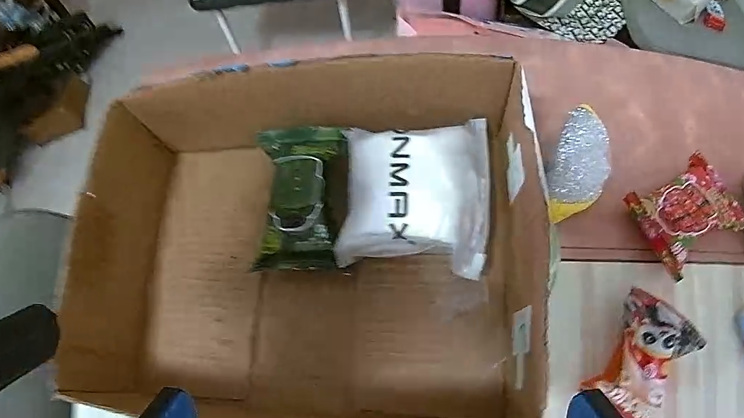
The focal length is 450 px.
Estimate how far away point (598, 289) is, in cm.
33.8
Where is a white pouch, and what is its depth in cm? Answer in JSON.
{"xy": [417, 189], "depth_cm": 30.5}
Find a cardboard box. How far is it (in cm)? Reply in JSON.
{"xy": [64, 118], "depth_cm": 133.0}
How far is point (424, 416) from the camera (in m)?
0.322
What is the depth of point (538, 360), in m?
0.233
